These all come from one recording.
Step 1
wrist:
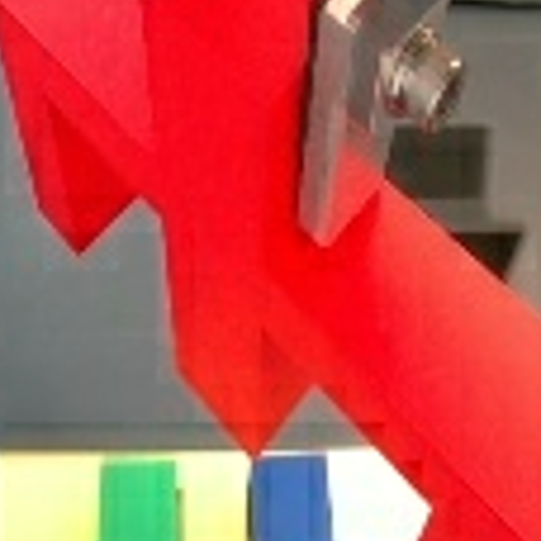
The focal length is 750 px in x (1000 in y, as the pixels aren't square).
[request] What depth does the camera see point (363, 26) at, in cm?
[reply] 11.7 centimeters
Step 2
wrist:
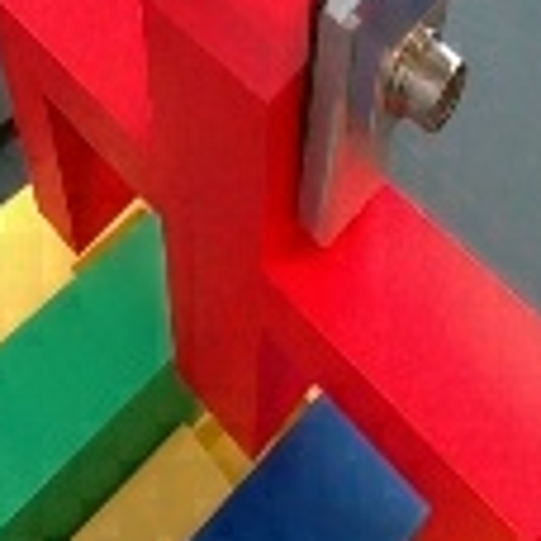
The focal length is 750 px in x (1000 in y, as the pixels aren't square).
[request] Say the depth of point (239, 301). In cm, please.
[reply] 15.4 centimeters
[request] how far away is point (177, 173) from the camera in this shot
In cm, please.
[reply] 14.6 centimeters
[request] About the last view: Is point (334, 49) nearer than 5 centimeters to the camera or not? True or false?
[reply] false
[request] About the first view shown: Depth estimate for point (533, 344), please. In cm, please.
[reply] 14.8 centimeters
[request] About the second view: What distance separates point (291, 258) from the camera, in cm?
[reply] 14.3 centimeters
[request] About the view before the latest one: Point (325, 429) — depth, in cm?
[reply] 46.3 centimeters
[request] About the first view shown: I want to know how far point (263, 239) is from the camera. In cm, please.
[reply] 14.8 centimeters
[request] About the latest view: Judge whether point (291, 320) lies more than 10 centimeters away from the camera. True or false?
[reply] true
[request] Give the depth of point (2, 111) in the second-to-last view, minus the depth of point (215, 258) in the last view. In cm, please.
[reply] 41.5 centimeters
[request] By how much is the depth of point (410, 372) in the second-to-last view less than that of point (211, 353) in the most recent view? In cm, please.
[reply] 3.6 centimeters
